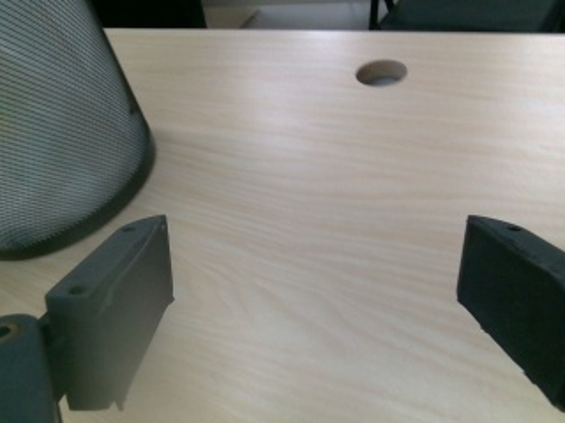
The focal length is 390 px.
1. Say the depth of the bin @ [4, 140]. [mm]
243 mm.
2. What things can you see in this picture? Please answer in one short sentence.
A dark mesh container stands on a pale wood-grain tabletop with a hole in it, with two dark gripper fingers in front and some dark furniture behind.
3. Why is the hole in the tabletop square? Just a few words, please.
It's not square; it's round.
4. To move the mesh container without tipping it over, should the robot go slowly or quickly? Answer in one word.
Slowly
